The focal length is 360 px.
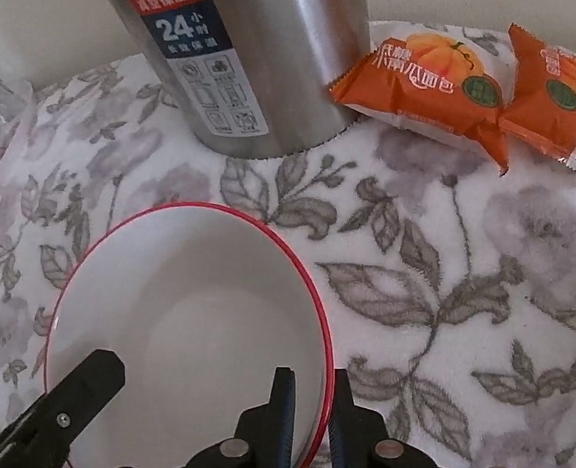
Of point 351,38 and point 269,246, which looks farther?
point 351,38

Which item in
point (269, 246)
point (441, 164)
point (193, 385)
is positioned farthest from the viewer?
point (441, 164)

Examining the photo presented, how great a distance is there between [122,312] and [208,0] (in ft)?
0.444

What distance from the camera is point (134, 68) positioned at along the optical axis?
0.989ft

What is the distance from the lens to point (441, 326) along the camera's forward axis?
14.4 centimetres

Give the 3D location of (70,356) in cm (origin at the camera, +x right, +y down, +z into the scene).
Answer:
(-9.0, 4.7, 12.3)

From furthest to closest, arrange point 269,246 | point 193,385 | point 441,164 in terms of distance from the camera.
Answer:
1. point 441,164
2. point 193,385
3. point 269,246

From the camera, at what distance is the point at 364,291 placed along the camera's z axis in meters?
0.159

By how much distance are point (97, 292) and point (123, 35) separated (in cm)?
30.7

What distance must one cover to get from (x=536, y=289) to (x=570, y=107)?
9.6cm

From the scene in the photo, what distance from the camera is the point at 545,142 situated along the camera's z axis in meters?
0.146

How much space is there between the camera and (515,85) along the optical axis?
15.4cm

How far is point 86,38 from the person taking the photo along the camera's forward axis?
312 mm

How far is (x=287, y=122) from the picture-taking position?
0.184m

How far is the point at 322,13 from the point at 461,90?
77 millimetres

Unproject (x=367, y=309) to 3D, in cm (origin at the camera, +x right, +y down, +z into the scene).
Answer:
(3.5, 3.3, 15.6)

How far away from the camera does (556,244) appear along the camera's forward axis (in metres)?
0.145

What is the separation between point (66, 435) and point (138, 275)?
0.074 m

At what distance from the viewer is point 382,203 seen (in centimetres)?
17.7

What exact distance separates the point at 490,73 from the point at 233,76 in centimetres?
13.2

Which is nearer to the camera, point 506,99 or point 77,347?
point 77,347

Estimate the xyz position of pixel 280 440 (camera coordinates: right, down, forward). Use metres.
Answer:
(-0.002, 0.049, 0.077)
